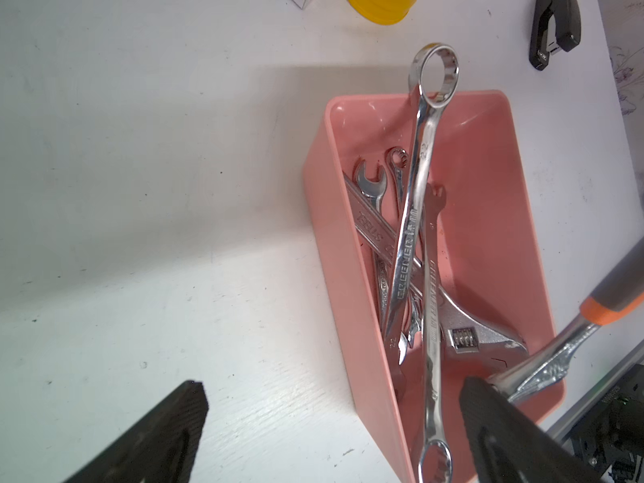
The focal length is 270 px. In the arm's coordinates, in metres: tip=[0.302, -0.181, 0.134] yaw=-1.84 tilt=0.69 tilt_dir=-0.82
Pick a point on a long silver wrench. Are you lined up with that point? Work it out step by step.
Long silver wrench: pixel (429, 106)
Spot straight below the gripper: (272, 324)
Gap right in the image ≈ 0.083 m
Gap up in the image ≈ 0.139 m
Image right, in the arm's axes = (cos(yaw), sin(yaw)) = (cos(-1.84), sin(-1.84)) = (-0.266, -0.964)
Image up, in the arm's axes = (-sin(yaw), cos(yaw)) = (0.964, -0.266)
Move = gap right × image right + gap up × image up = 0.083 × (-0.266, -0.964) + 0.139 × (0.964, -0.266) = (0.112, -0.117) m
New position = tip + move = (0.302, -0.181) + (0.112, -0.117) = (0.414, -0.298) m
Length of the move = √(0.112² + (-0.117)²) = 0.162 m
Lined up (within 0.02 m)? 0.162 ≥ 0.02, so no
